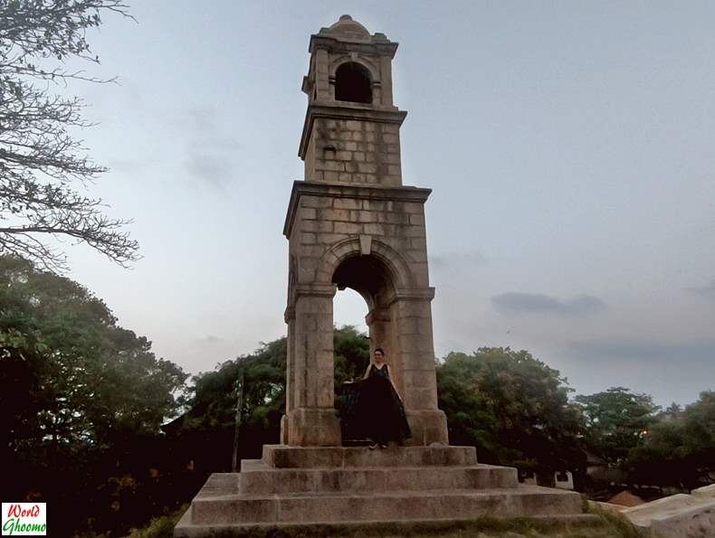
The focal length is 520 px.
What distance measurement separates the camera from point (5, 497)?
66.3 feet

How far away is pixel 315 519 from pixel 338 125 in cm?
714

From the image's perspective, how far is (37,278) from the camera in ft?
67.4

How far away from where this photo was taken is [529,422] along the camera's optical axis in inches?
1180

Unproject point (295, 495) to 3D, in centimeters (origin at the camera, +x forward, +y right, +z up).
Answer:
(686, -82, -298)

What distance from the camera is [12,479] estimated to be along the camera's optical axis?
798 inches

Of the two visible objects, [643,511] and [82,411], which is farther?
[82,411]

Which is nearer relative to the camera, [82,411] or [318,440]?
[318,440]

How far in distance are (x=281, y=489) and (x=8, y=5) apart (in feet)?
25.1

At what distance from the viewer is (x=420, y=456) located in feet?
26.1

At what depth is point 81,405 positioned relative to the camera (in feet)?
71.6

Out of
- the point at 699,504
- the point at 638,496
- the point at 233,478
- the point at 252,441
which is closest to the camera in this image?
the point at 699,504

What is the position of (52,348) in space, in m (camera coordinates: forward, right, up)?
(19.52, -11.43, -2.99)

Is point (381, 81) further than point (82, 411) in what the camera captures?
No

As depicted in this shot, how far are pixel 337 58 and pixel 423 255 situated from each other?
4.73m

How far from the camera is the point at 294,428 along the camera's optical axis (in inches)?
329

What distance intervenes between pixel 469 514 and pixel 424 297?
3.70 metres

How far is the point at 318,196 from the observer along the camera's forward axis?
9.49 metres

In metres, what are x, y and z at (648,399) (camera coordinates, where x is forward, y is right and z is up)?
(42.78, 23.93, -10.72)

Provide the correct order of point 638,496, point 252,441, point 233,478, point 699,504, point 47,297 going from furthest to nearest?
point 638,496 → point 252,441 → point 47,297 → point 233,478 → point 699,504

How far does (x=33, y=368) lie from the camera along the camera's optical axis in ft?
61.8

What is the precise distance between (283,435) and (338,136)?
5.92 m

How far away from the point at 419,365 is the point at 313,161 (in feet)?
14.5
